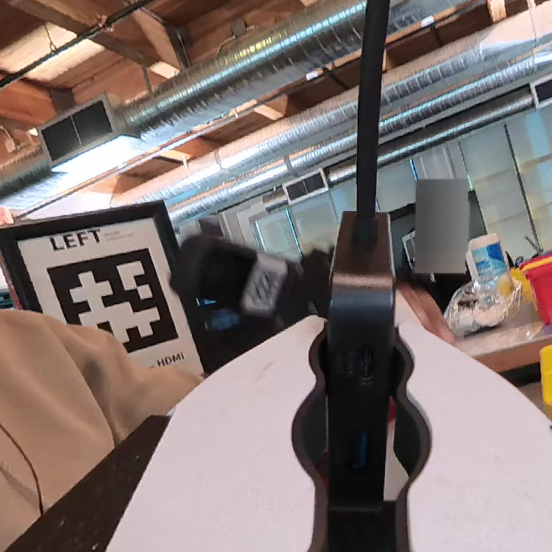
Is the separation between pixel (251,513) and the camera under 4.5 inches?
yes

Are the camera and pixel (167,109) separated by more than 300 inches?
no

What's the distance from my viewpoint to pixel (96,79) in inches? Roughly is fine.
The depth is 208 inches.

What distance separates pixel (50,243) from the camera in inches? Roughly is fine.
Close to 35 inches.

